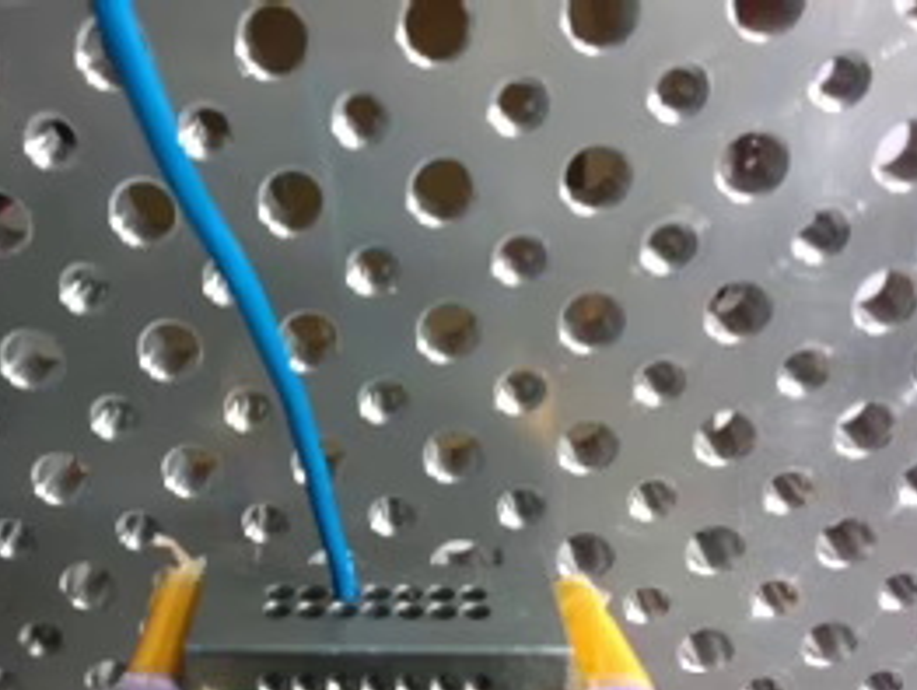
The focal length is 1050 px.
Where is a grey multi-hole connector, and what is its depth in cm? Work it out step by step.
Location: (446, 649)
Opposite edges: (190, 642), (565, 642)
Size in the image = 565 - 190 = 375 px
Physical size ≈ 3.9 cm
Distance = focal length * physical size / size in the image = 1050 * 3.9 / 375 = 10.9 cm
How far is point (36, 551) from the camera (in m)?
0.17
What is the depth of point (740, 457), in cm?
15.9
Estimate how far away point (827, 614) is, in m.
0.17
